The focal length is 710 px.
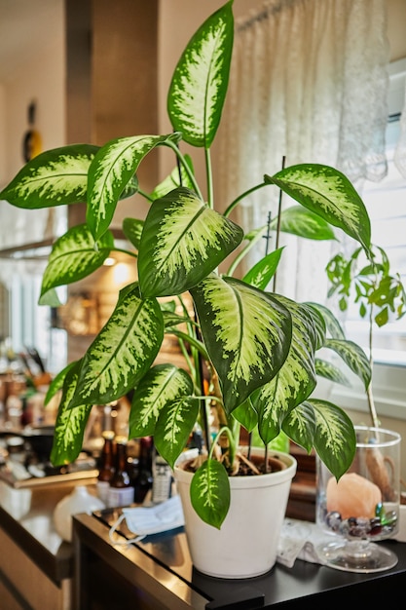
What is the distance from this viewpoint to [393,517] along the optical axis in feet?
4.65

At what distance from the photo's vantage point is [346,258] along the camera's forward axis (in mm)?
1748

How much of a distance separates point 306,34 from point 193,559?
138cm

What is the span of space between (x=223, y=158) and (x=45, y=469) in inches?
48.0

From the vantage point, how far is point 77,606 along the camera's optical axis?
5.40 ft

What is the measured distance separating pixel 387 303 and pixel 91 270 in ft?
2.05

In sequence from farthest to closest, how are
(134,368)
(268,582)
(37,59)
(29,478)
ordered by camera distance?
1. (37,59)
2. (29,478)
3. (268,582)
4. (134,368)

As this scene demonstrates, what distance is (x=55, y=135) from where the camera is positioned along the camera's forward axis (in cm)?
397

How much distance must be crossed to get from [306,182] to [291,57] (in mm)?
915

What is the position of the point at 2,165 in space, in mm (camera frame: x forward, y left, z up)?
(4758, 1345, 937)

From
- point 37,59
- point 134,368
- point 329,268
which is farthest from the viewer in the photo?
point 37,59

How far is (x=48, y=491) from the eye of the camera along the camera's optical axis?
7.54 feet

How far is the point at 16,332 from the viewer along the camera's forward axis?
4.98 metres

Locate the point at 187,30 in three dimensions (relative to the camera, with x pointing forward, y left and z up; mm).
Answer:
(2680, 59, 1035)

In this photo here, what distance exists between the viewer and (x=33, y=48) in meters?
4.04

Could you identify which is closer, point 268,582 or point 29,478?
point 268,582

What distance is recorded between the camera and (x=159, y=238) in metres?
0.95

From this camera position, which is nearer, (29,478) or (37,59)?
(29,478)

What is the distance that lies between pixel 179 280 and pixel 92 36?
6.93 ft

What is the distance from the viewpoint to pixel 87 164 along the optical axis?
127cm

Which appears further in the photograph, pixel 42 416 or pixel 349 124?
pixel 42 416

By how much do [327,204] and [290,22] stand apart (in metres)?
1.07

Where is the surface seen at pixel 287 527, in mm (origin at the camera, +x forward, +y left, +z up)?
(1572, -188, -493)
